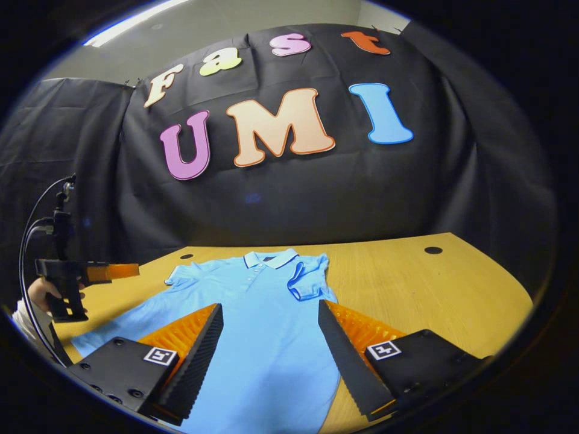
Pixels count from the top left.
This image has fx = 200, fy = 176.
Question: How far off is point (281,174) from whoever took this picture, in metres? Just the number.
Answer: 0.635

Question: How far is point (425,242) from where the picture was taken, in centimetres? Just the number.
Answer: 50.0

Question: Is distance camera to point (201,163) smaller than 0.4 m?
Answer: no

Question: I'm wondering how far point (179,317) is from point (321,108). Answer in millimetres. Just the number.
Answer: 762

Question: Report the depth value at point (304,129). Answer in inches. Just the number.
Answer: 23.1

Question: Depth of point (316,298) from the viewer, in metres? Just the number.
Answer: 0.329

